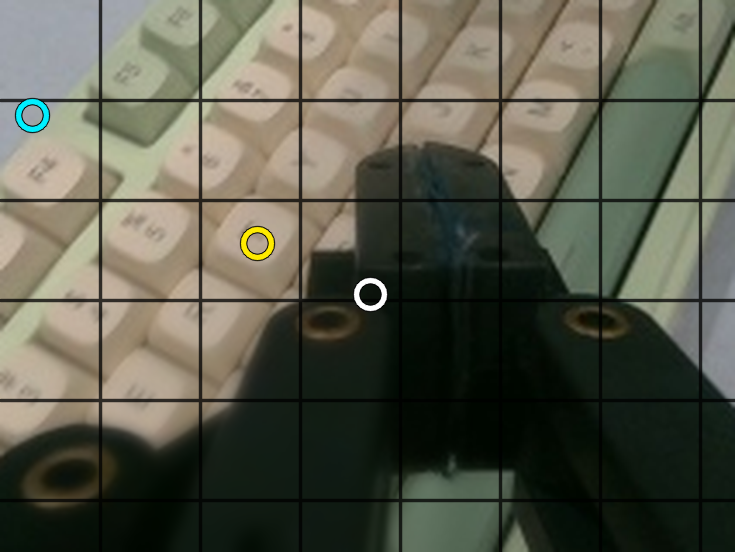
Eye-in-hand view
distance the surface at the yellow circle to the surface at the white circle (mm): 73
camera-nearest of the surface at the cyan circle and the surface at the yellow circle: surface at the yellow circle
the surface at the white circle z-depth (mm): 78
